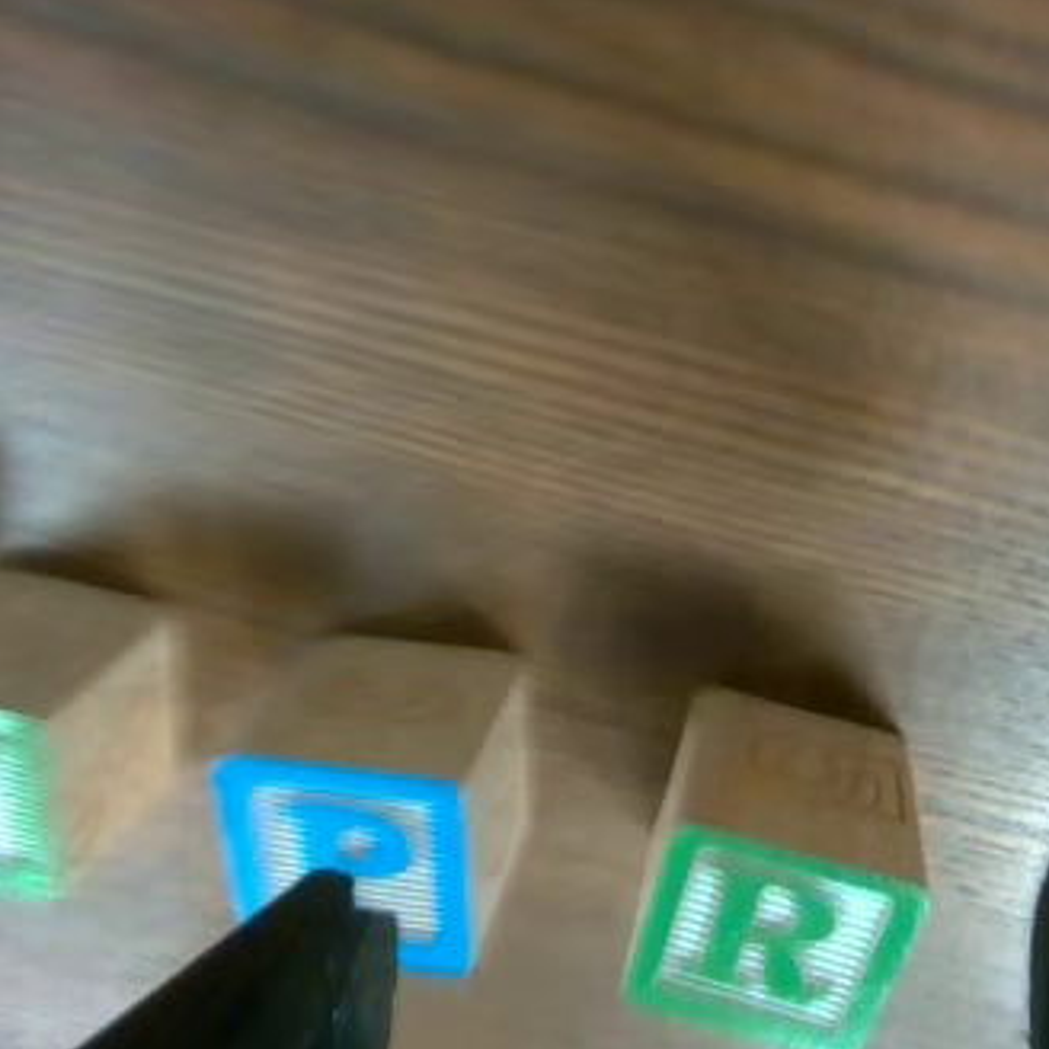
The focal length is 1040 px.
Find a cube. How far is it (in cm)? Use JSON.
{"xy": [785, 903], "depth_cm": 11.8}
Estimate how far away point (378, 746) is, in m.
0.124
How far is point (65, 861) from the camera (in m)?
0.135
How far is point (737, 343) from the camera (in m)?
0.124
